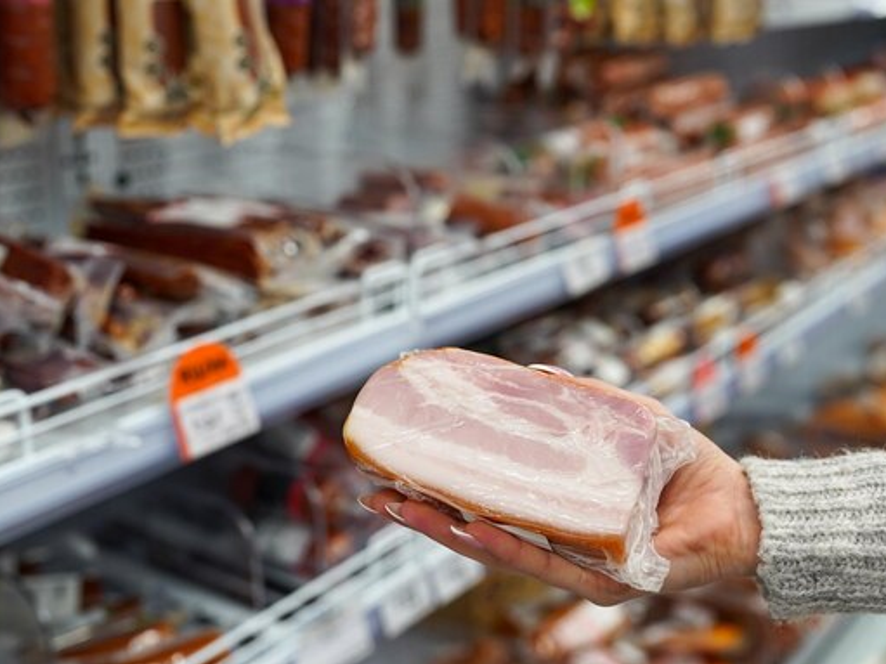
the price tag at pixel (210, 401) width (real) - 0.06m.
